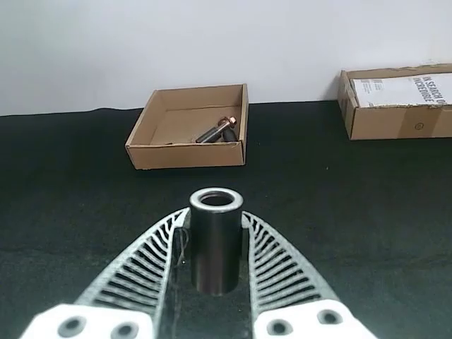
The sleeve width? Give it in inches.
0.8 in
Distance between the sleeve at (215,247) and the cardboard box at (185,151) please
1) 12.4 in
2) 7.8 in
1
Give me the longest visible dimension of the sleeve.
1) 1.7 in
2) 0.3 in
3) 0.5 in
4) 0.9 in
1
